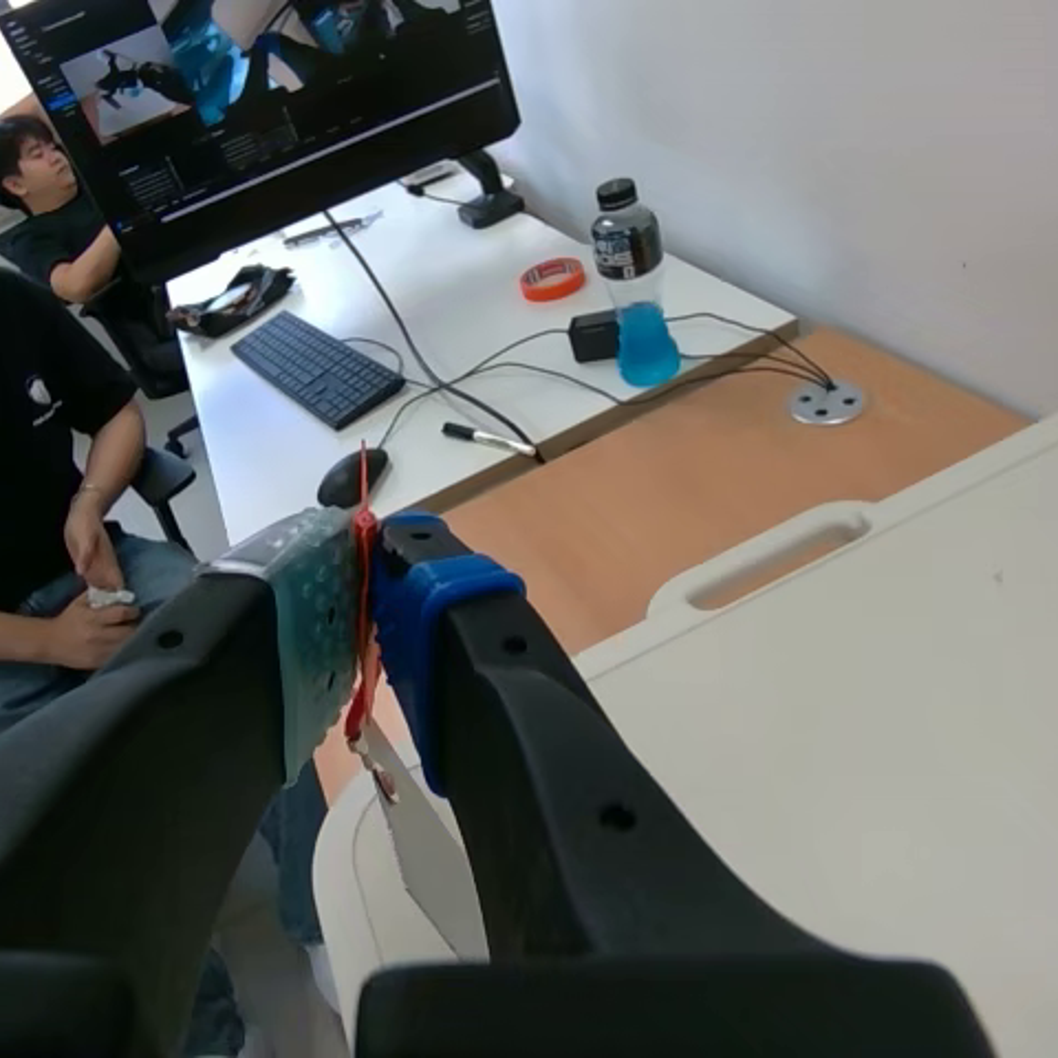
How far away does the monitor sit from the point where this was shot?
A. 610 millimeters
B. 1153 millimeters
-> B
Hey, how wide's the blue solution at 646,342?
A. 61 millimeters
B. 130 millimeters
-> A
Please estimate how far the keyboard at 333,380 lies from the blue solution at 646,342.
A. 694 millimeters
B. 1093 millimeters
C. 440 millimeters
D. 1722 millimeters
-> C
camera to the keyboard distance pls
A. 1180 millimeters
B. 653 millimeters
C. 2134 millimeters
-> A
